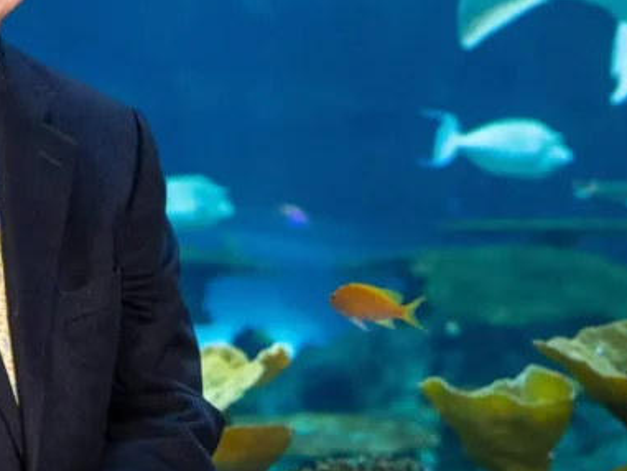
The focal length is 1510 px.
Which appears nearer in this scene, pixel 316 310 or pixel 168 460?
pixel 168 460

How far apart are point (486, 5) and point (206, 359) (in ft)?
3.98

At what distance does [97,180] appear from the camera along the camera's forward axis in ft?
5.80

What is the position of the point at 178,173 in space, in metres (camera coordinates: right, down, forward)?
(-0.37, -0.17, 4.15)

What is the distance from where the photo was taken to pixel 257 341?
13.1 ft

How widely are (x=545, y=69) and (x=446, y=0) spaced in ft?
1.06

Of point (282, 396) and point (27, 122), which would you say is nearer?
point (27, 122)

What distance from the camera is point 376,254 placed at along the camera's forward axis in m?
4.07

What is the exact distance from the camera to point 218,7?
4.18 m

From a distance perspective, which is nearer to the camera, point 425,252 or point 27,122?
point 27,122

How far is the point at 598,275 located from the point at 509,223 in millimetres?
267

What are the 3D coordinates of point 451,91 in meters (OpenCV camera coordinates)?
(0.37, -0.39, 4.16)

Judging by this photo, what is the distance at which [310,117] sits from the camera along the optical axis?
4129mm

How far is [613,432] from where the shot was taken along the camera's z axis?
394cm

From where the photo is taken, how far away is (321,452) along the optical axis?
3.93m

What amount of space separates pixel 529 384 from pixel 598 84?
82 centimetres

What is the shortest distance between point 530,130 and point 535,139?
0.03m

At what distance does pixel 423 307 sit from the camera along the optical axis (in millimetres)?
4040

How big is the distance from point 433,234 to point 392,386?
0.42 metres

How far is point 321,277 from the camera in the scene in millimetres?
4042

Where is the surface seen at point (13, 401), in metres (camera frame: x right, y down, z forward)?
(-0.32, 0.18, 1.59)
